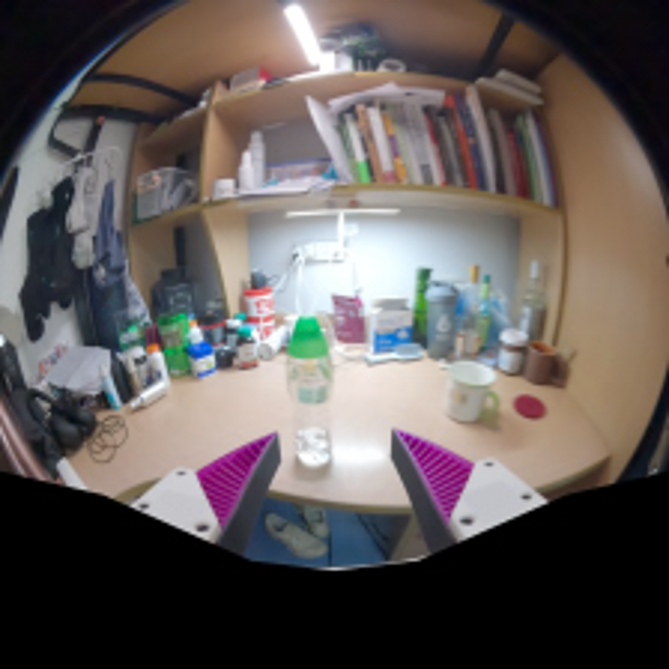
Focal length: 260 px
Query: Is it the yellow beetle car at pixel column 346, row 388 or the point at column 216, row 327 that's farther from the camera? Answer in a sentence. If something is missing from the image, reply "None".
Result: None
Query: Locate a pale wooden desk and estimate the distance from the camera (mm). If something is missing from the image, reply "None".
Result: column 374, row 443, 414 mm
